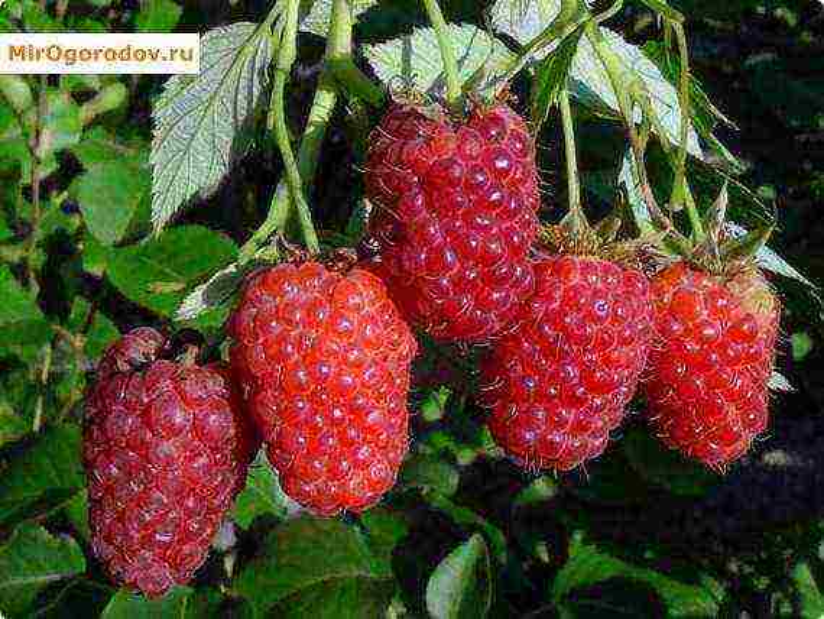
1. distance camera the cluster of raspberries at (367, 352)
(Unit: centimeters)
approximately 24.4 centimeters
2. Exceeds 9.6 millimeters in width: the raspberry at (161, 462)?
yep
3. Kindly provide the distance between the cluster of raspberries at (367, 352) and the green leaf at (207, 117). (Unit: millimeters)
approximately 53 millimeters
